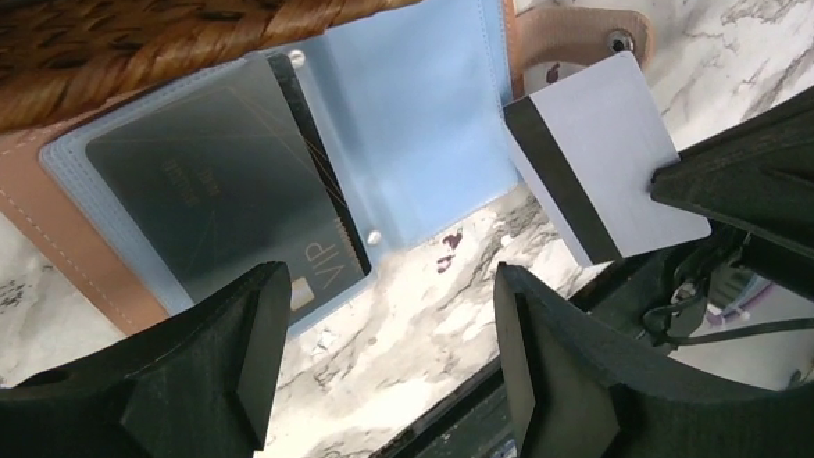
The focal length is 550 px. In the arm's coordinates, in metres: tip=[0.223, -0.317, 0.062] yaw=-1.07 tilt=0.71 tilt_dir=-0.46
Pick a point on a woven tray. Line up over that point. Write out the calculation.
Woven tray: at (54, 47)
Going straight down, the gripper lands at: (331, 224)
Offset right in the picture ≈ -0.062 m
Offset up in the picture ≈ 0.072 m
Picture right, in the arm's axes = (cos(yaw), sin(yaw)) = (cos(-1.07), sin(-1.07)) = (0.480, -0.877)
Picture up, in the arm's axes = (-sin(yaw), cos(yaw)) = (0.877, 0.480)
Move = offset right × picture right + offset up × picture up = -0.062 × (0.480, -0.877) + 0.072 × (0.877, 0.480) = (0.033, 0.089) m
Goal = tip + move = (0.223, -0.317) + (0.033, 0.089) = (0.256, -0.228) m
Distance to move = √(0.033² + 0.089²) = 0.095 m
Lined up before moving (within 0.02 m)? 0.095 ≥ 0.02, so no
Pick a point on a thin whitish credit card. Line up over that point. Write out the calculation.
Thin whitish credit card: at (592, 142)
Going straight down, the gripper lands at: (331, 224)
Offset right in the picture ≈ 0.095 m
Offset up in the picture ≈ 0.015 m
Picture right, in the arm's axes = (cos(yaw), sin(yaw)) = (cos(-1.07), sin(-1.07)) = (0.480, -0.877)
Picture up, in the arm's axes = (-sin(yaw), cos(yaw)) = (0.877, 0.480)
Move = offset right × picture right + offset up × picture up = 0.095 × (0.480, -0.877) + 0.015 × (0.877, 0.480) = (0.059, -0.076) m
Goal = tip + move = (0.223, -0.317) + (0.059, -0.076) = (0.282, -0.393) m
Distance to move = √(0.059² + (-0.076)²) = 0.096 m
Lined up before moving (within 0.02 m)? 0.096 ≥ 0.02, so no
